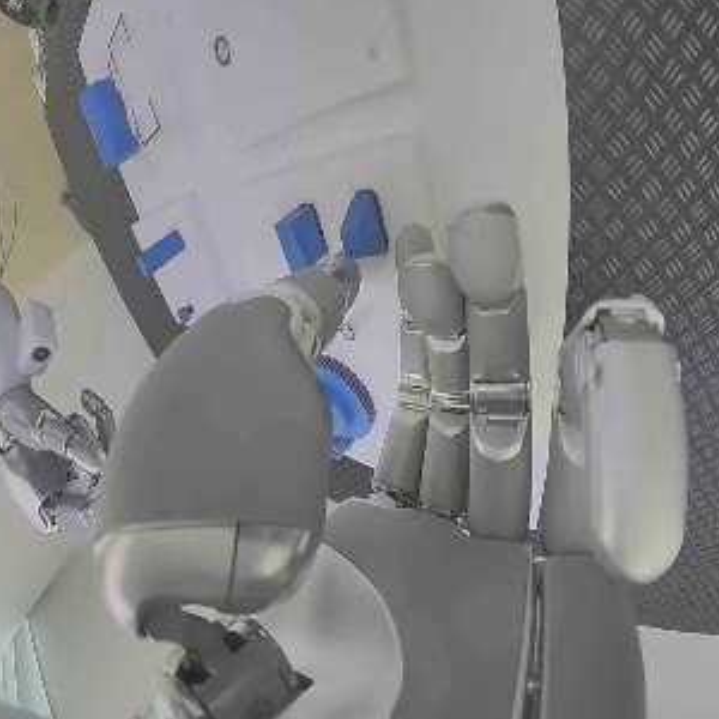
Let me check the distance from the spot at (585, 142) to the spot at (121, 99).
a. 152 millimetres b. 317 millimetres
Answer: b. 317 millimetres
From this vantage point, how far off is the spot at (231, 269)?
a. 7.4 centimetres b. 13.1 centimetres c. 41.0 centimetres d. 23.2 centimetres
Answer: d. 23.2 centimetres
